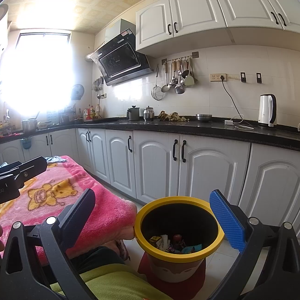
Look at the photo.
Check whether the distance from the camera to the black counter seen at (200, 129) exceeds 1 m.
No
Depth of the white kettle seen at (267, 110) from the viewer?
0.7 m
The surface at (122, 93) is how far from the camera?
1.9 m
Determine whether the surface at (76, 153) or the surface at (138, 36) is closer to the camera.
The surface at (138, 36)
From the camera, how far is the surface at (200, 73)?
1.1 m
